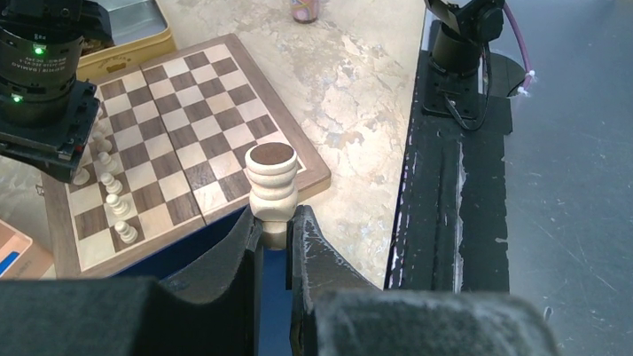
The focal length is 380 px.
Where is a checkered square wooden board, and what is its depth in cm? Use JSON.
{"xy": [191, 106], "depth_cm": 48.0}
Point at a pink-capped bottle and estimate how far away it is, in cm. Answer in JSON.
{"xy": [301, 17], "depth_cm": 61.1}
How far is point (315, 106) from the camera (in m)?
0.511
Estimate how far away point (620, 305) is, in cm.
34.7
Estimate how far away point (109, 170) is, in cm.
41.9
